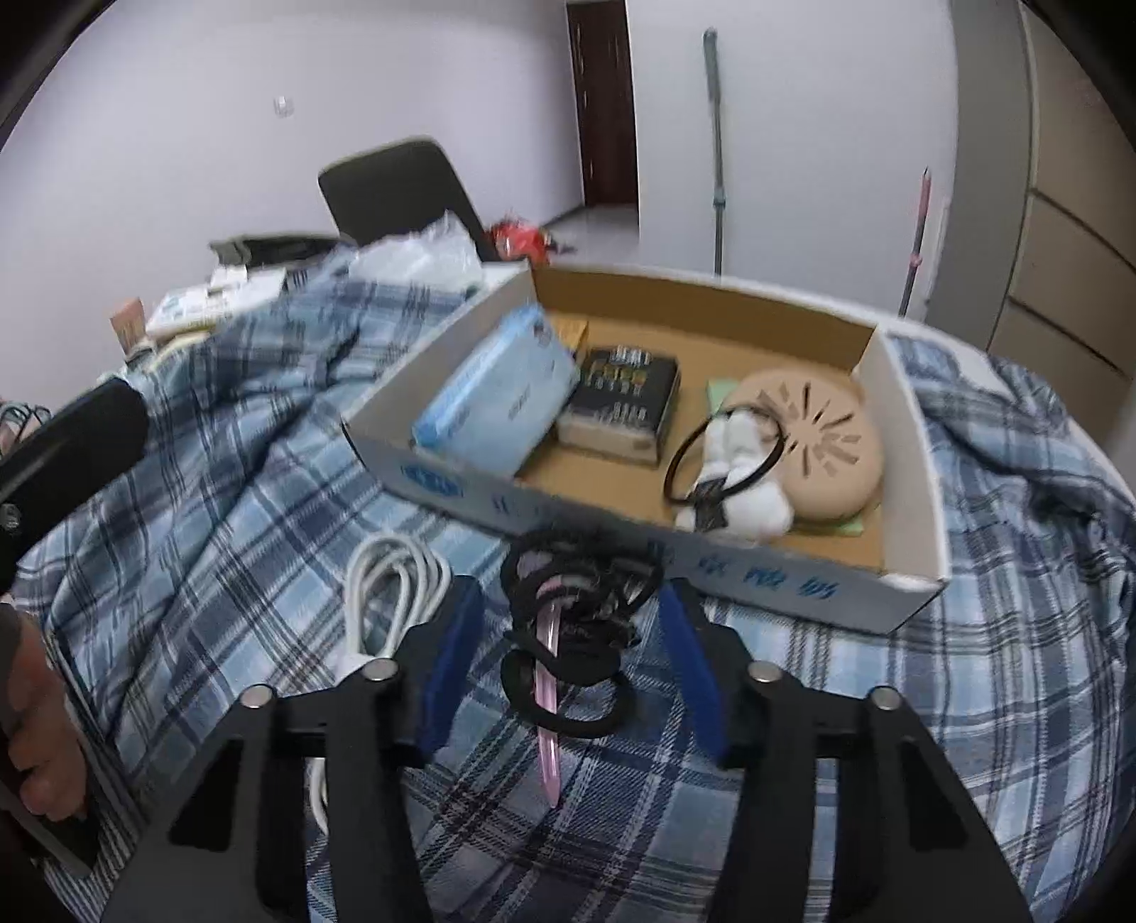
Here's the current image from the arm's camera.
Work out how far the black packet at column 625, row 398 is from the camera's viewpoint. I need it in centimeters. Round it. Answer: 20 cm
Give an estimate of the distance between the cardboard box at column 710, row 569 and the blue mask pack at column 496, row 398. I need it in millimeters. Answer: 103 mm
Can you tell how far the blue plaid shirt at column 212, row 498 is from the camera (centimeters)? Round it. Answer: 19 cm
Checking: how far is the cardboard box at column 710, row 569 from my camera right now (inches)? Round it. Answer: 5 in
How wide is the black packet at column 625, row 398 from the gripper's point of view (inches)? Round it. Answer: 2 in
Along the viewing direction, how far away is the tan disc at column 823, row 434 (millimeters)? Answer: 170 mm
